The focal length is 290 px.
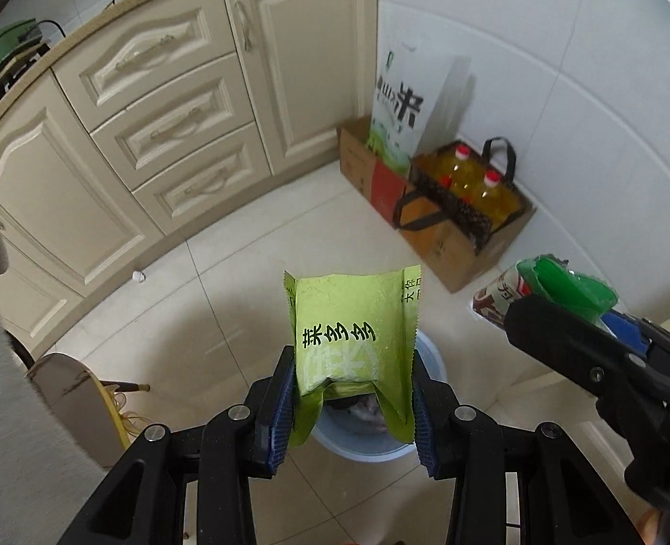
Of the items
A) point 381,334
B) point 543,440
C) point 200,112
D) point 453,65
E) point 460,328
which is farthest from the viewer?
point 460,328

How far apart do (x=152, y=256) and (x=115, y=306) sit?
0.745 ft

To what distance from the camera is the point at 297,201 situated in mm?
952

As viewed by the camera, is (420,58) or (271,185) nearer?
(420,58)

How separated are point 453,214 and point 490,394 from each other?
46.0 centimetres

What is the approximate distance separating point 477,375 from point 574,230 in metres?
0.43

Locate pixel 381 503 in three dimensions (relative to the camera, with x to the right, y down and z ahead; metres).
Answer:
(0.101, 0.532, 0.525)

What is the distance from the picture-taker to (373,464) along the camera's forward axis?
0.57m

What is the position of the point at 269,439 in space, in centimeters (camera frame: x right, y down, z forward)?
(-1.9, 4.7, 7.2)

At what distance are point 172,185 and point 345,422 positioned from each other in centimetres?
74.4

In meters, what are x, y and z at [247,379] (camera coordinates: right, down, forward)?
(-0.224, 0.269, 0.690)

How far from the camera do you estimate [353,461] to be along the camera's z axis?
58.2cm

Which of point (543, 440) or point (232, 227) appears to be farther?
point (232, 227)

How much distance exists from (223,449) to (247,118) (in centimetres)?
79.9

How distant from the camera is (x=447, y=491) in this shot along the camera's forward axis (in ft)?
1.72

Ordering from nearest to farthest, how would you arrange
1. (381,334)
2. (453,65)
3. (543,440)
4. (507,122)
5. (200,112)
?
1. (543,440)
2. (381,334)
3. (453,65)
4. (507,122)
5. (200,112)

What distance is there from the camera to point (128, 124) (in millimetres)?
494

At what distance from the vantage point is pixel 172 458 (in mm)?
64

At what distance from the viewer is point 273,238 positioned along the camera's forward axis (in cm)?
88.7

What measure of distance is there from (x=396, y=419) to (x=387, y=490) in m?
0.64

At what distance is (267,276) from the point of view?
828 mm

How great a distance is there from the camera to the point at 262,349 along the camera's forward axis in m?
0.73
